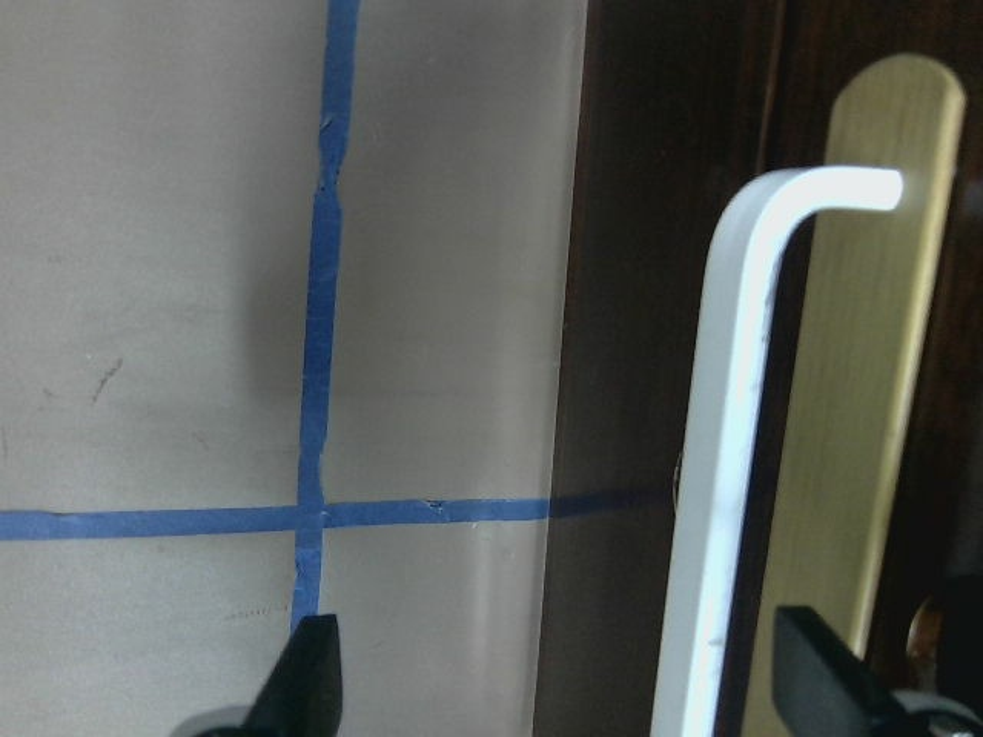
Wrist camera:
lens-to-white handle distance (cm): 13.8
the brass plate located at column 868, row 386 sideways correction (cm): 5.8 right
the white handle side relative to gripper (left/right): right
